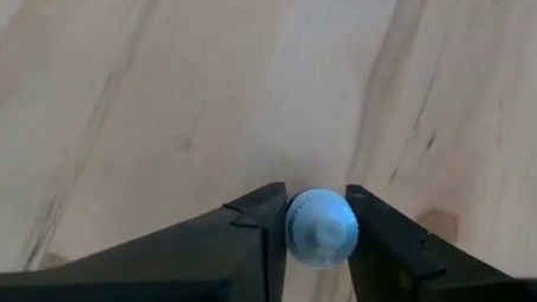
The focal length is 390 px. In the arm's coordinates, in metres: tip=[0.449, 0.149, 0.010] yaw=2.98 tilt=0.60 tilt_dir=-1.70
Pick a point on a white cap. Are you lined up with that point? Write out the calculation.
White cap: at (319, 225)
Going straight down, the gripper lands at: (319, 200)
Offset right in the image ≈ -0.002 m
Offset up in the image ≈ -0.007 m
Image right, in the arm's axes = (cos(yaw), sin(yaw)) = (cos(2.98), sin(2.98)) = (-0.987, 0.161)
Image up, in the arm's axes = (-sin(yaw), cos(yaw)) = (-0.161, -0.987)
Move = offset right × image right + offset up × image up = -0.002 × (-0.987, 0.161) + (-0.007) × (-0.161, -0.987) = (0.003, 0.007) m
Goal = tip + move = (0.449, 0.149) + (0.003, 0.007) = (0.452, 0.156) m
Length of the move = √(0.003² + 0.007²) = 0.008 m
Lined up (within 0.02 m)? 0.008 < 0.02, so yes
